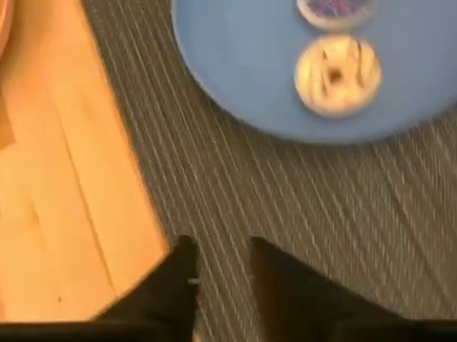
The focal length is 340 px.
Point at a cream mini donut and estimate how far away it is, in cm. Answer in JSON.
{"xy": [338, 69], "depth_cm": 20.1}
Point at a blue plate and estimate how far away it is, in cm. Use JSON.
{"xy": [438, 40], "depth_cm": 20.3}
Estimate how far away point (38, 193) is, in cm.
26.4
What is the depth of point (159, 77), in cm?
25.1
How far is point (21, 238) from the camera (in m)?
0.263
